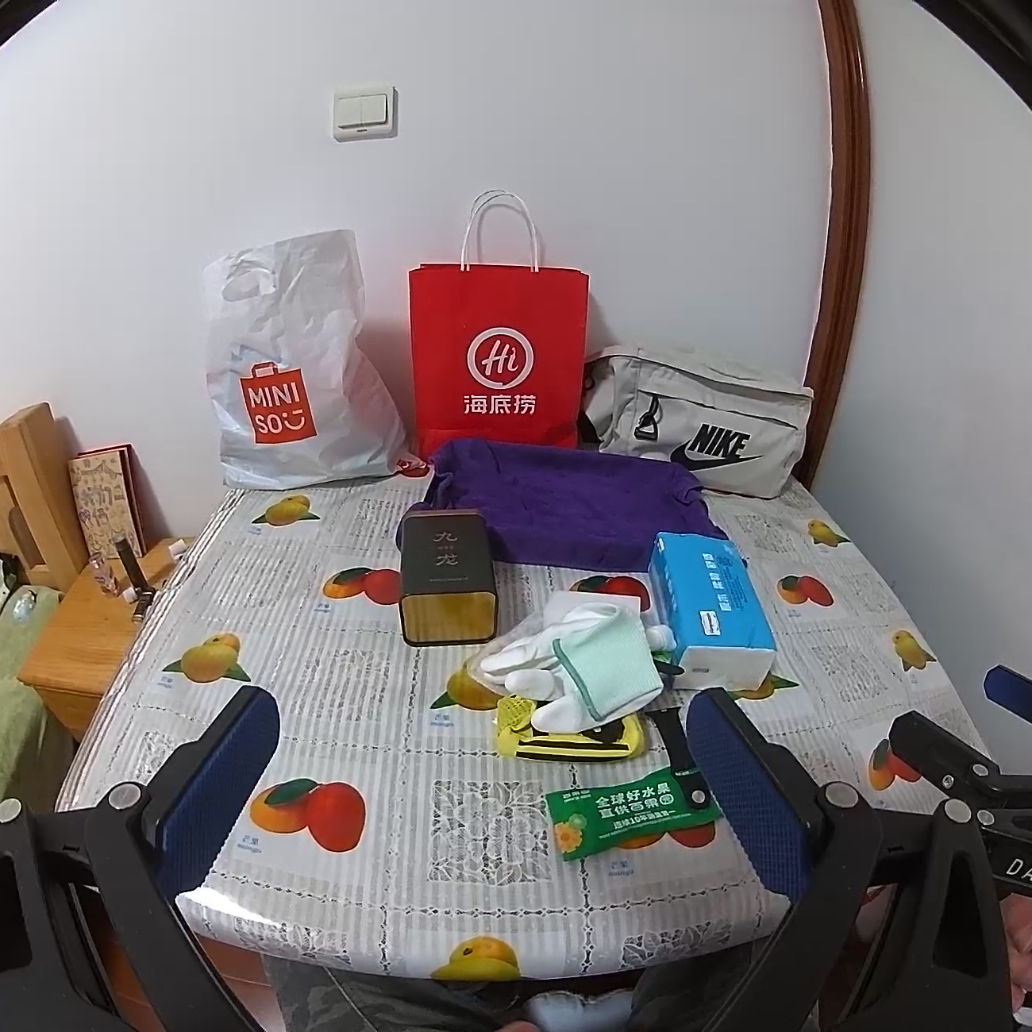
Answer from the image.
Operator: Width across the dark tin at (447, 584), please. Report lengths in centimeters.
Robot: 7.8 centimeters.
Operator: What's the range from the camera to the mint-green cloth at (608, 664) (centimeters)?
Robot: 32.5 centimeters.
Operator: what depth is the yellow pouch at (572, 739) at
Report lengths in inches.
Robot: 12.5 inches.
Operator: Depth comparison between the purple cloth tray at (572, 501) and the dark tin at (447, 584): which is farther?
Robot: The purple cloth tray.
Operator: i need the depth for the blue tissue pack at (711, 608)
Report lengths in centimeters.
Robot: 38.1 centimeters.
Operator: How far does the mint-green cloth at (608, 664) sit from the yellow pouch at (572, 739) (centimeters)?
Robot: 5.8 centimeters.
